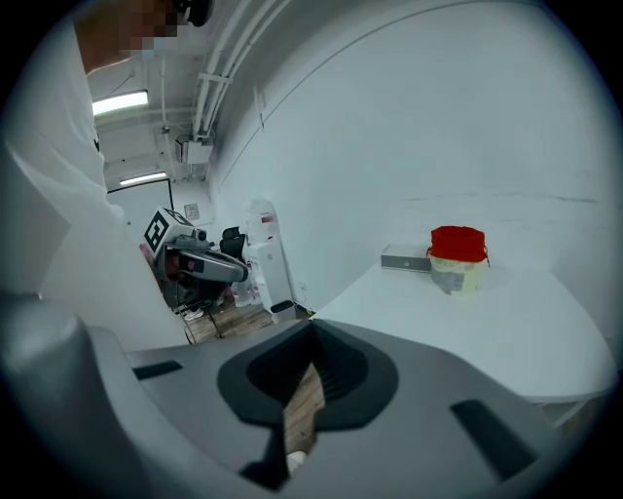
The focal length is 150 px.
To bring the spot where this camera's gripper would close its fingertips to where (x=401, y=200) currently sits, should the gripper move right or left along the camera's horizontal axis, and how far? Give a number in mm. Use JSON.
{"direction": "right", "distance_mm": 466}

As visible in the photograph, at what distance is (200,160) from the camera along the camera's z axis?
2494 millimetres

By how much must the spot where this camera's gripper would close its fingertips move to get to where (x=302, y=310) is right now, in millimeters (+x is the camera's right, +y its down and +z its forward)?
(-100, 687, 1514)

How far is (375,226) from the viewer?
0.806 metres

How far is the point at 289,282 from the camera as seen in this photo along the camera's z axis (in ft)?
5.488

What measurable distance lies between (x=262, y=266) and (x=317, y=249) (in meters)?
0.641

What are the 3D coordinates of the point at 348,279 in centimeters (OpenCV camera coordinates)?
(27.6, 23.9, 104.6)

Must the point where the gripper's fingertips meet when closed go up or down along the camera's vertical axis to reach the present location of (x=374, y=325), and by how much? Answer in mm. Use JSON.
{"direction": "down", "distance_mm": 160}

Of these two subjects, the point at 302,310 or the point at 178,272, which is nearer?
the point at 178,272

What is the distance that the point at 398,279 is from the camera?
54.8cm

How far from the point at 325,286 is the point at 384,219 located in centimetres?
75.5

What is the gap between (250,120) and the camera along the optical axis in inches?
55.40

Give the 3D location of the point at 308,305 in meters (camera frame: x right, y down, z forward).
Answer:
(-0.036, 0.644, 1.539)

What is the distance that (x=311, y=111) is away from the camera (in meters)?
0.850

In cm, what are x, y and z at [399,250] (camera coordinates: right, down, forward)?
(43.0, 2.0, 65.2)

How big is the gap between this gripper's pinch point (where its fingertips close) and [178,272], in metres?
0.245

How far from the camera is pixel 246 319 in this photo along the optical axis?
158.2 centimetres

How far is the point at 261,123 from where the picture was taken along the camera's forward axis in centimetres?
127.7

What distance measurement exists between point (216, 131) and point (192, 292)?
3555mm

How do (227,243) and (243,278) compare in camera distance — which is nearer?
(243,278)

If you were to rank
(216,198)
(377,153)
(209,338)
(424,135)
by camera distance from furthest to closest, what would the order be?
(216,198), (209,338), (377,153), (424,135)

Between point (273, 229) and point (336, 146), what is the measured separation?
101.7 centimetres

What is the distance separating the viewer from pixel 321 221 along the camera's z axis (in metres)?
1.092

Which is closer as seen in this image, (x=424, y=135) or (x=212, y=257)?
(x=212, y=257)

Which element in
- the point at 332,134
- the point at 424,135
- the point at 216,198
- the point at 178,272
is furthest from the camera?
the point at 216,198

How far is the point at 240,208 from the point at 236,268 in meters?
2.281

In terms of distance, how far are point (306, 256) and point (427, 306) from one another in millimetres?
1062
